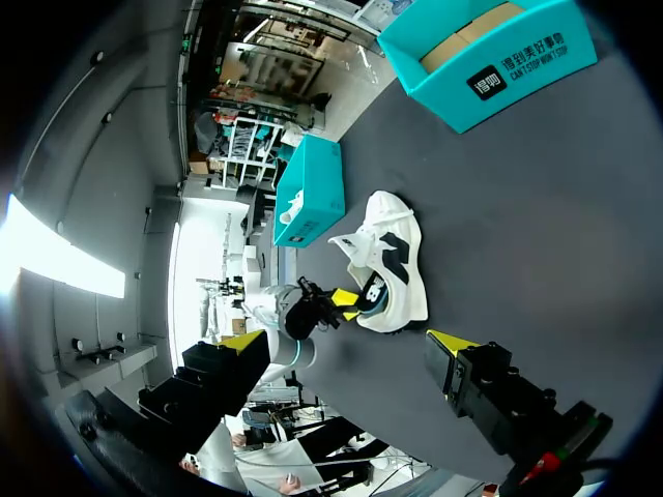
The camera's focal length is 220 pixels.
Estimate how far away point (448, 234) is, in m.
0.349
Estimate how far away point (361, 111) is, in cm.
215.7
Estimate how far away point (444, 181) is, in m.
0.354
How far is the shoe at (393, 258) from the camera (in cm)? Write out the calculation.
Actual size ≈ 13.4 cm
Edge pixels: (351, 273), (418, 250)
Apparent size = √((418 − 351)² + (273 − 250)²) = 71 px
Distance from the camera = focal length × actual size ÷ apparent size = 220 × 13.4 ÷ 71 = 41.5 cm
